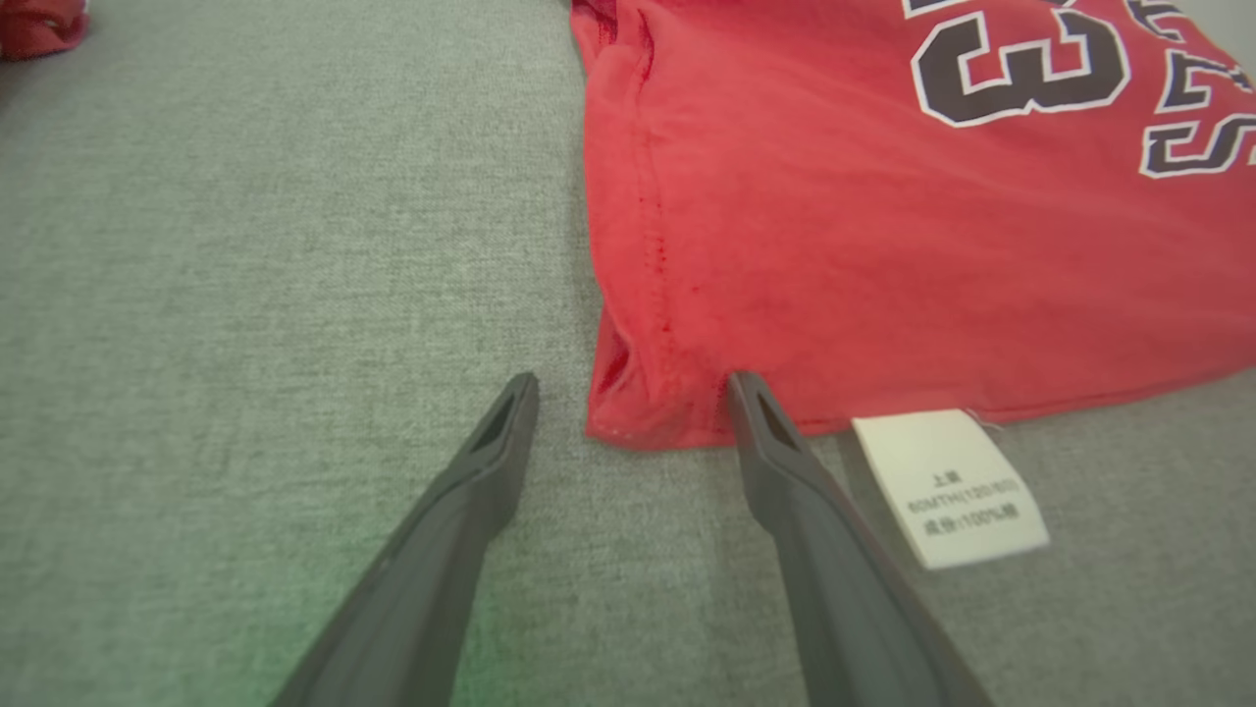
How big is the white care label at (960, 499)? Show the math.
Physical size ≈ 3.3 cm
Endpoints: (916, 413), (991, 559)
Size in the image = √((991 - 916)² + (559 - 413)²) = 164 px
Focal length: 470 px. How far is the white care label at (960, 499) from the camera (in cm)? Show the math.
Depth = focal length × physical size / size in the image = 470 × 3.3 / 164 = 9.5 cm
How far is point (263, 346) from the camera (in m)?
0.10
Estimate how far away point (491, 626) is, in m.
0.08
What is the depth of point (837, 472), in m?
0.10
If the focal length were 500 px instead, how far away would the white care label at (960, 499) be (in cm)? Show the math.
Depth = focal length × physical size / size in the image = 500 × 3.3 / 164 = 10.1 cm
